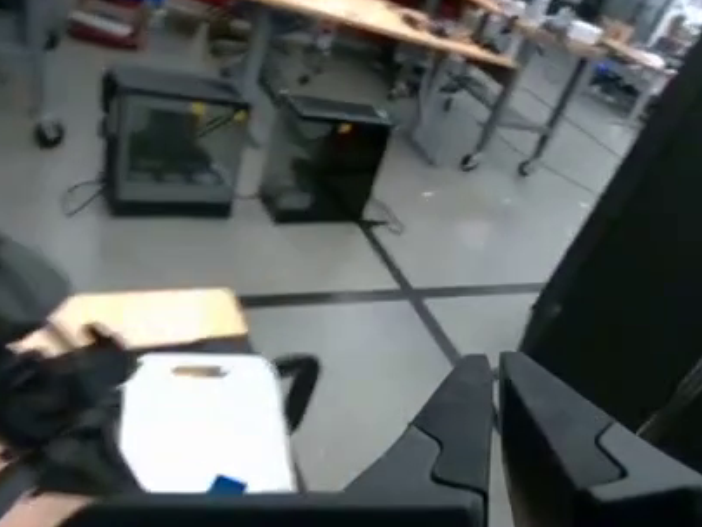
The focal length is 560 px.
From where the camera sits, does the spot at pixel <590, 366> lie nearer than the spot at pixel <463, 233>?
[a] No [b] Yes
[b]
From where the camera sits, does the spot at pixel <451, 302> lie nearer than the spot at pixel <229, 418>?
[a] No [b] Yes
[a]
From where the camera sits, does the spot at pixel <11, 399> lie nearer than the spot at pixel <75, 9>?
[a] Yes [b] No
[a]
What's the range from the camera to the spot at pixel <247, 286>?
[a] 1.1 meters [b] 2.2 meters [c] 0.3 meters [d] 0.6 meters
[b]
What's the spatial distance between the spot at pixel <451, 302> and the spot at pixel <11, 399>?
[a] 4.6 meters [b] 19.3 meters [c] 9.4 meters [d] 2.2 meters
[d]
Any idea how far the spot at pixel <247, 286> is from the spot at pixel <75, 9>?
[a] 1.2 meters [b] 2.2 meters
[b]
